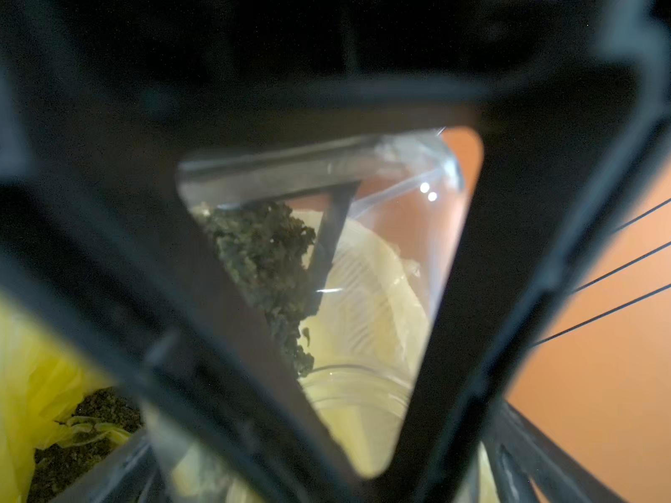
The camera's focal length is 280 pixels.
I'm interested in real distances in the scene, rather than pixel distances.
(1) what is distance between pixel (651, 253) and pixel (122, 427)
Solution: approx 60cm
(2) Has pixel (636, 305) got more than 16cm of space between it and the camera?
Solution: yes
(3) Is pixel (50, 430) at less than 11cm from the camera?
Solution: no
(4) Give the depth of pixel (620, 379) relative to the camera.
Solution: Looks like 33cm.
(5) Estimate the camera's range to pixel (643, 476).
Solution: Somewhere near 30cm.
